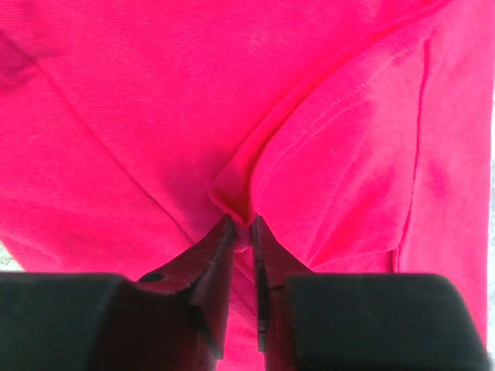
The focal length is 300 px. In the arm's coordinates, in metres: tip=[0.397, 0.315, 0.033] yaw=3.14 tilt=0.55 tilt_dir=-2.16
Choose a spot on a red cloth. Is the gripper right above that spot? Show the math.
Red cloth: pixel (332, 119)
Going straight down, the gripper lands at: (242, 220)
Offset right in the image ≈ 0.048 m
Offset up in the image ≈ 0.046 m
Image right, in the arm's axes = (cos(yaw), sin(yaw)) = (cos(3.14), sin(3.14)) = (-1.000, 0.002)
Image up, in the arm's axes = (-sin(yaw), cos(yaw)) = (-0.002, -1.000)
Move = offset right · image right + offset up · image up = 0.048 · (-1.000, 0.002) + 0.046 · (-0.002, -1.000) = (-0.048, -0.046) m
Target = tip + move = (0.397, 0.315) + (-0.048, -0.046) = (0.349, 0.269) m
Length of the move = √((-0.048)² + (-0.046)²) = 0.066 m
Lined up (within 0.02 m)? 0.066 ≥ 0.02, so no
